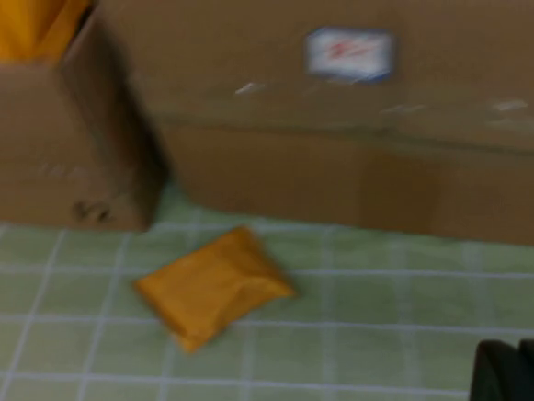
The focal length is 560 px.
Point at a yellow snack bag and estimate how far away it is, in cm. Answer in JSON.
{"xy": [203, 292], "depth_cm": 35.8}
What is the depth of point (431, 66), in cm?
27.3
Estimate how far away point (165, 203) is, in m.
0.436
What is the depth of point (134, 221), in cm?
39.3
